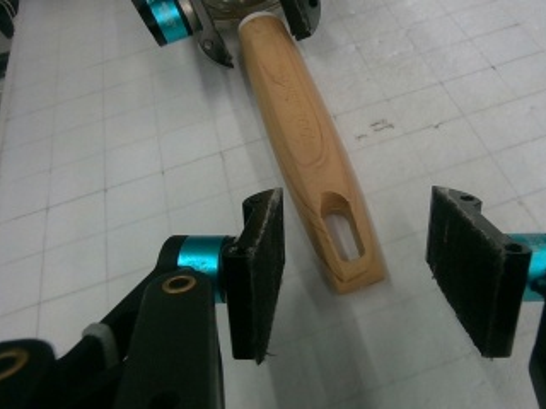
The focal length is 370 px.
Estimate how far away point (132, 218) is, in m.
0.14
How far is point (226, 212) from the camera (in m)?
0.14
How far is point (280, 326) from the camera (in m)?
0.11
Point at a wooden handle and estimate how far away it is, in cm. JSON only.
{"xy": [309, 154], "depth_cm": 12.3}
